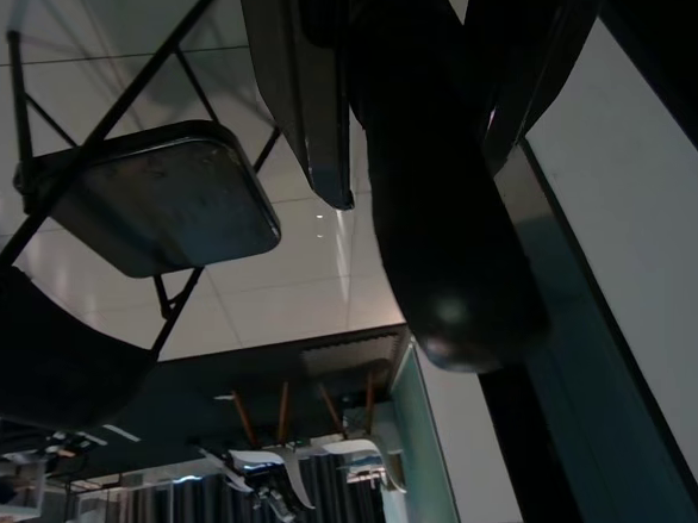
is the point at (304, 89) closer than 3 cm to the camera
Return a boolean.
False
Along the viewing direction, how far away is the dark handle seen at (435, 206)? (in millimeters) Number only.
60
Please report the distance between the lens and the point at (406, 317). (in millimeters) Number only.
65
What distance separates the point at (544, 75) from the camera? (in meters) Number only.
0.070
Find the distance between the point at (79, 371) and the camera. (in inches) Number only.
31.4
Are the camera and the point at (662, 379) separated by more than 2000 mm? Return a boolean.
False
